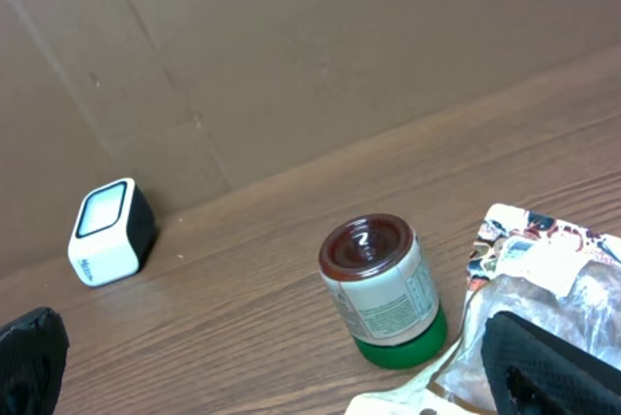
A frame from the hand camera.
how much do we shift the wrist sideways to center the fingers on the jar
Roughly 0.06 meters to the right for the jar.

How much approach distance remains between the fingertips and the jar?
Roughly 0.13 meters.

